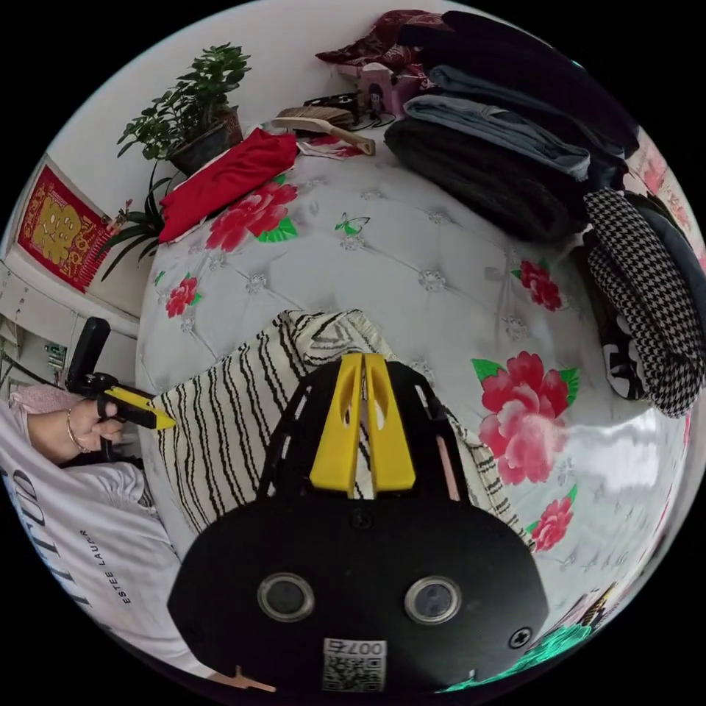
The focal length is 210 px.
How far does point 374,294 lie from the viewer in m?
0.224

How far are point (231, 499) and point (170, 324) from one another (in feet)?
0.934

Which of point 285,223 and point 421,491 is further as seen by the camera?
point 285,223

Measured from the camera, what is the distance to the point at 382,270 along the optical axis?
232 millimetres

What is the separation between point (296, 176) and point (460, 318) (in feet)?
1.395

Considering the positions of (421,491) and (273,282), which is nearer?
(421,491)

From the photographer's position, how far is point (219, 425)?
199mm

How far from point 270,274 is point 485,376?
29.0cm

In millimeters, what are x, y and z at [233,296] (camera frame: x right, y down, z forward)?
(-170, -88, 253)

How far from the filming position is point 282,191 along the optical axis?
1.009ft

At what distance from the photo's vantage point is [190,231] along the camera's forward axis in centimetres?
31.8

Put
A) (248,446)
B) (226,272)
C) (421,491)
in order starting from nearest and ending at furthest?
(421,491) → (248,446) → (226,272)

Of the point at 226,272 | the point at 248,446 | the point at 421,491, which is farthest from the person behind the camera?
the point at 226,272

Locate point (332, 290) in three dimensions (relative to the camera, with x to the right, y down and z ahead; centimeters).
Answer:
(-2.5, -7.9, 23.3)

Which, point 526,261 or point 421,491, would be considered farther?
point 526,261

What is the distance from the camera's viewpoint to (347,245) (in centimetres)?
24.9

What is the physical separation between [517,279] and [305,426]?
11.78 inches

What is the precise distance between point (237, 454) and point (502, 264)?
40.0cm

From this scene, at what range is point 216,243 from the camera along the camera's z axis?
29.4 cm

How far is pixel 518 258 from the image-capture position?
217 millimetres

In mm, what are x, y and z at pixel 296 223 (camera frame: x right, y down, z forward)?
(-91, -210, 275)

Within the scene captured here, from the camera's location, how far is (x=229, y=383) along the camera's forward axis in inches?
8.39

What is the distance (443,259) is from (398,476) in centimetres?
25.3
